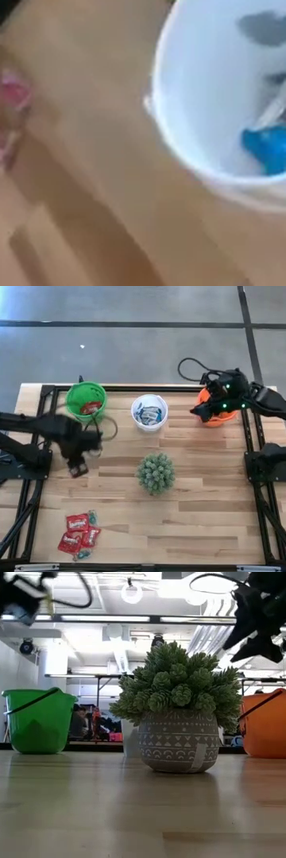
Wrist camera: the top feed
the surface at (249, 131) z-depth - 33.9 cm
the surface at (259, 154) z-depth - 33.1 cm
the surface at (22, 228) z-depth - 53.2 cm
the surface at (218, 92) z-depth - 33.9 cm
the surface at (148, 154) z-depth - 47.1 cm
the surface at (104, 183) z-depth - 49.0 cm
